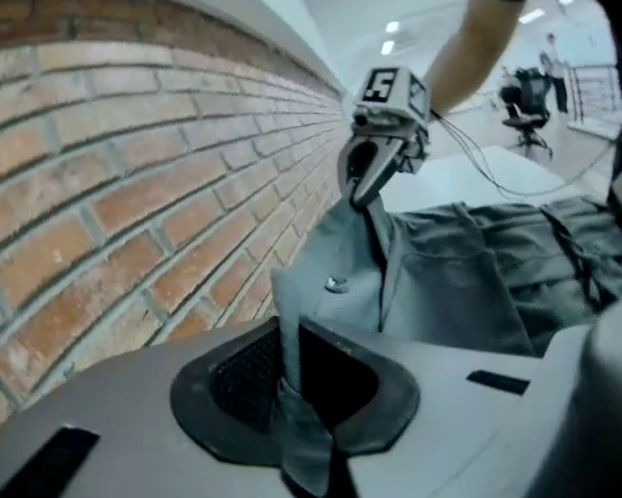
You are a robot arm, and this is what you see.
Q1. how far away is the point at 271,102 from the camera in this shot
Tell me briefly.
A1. In this image, the depth of the point at 271,102 is roughly 52.1cm.

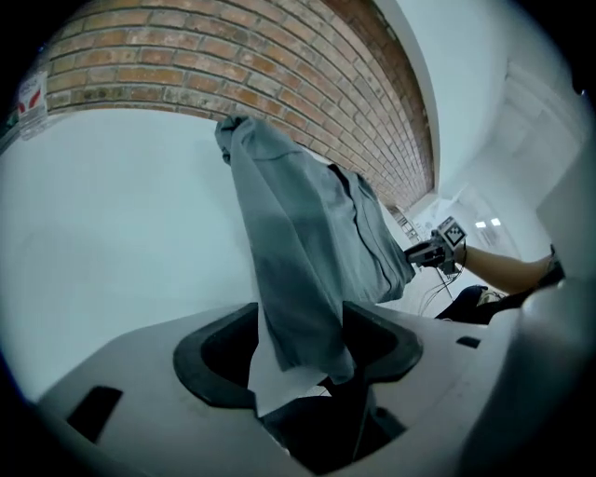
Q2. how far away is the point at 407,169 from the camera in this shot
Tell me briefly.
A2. In this image, the depth of the point at 407,169 is roughly 109.9cm.

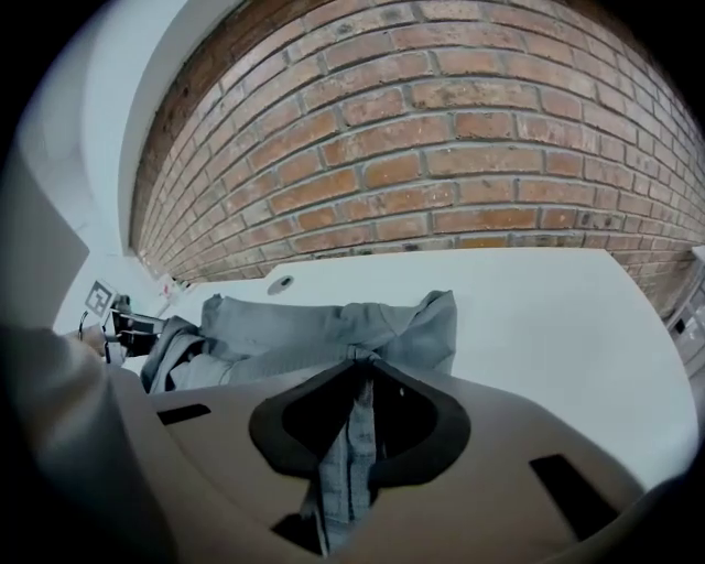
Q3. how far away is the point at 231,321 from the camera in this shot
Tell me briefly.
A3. In this image, the depth of the point at 231,321 is roughly 25.3cm.

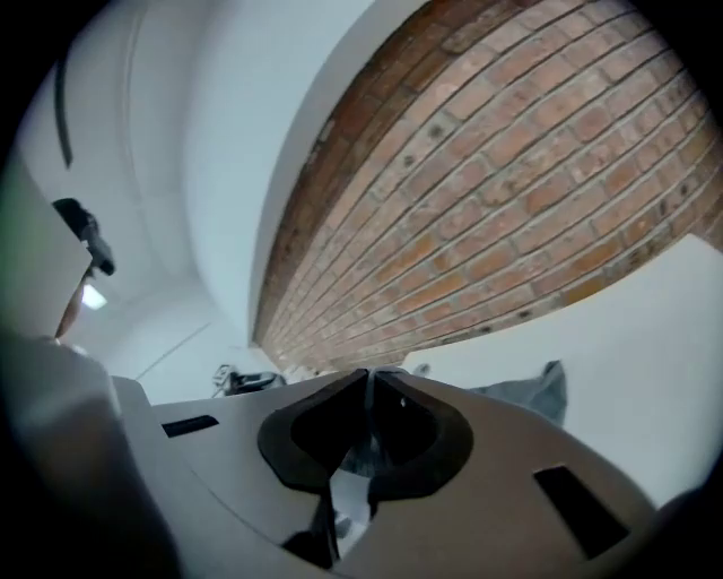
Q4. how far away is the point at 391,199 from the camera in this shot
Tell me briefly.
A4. In this image, the depth of the point at 391,199 is roughly 38.9cm.

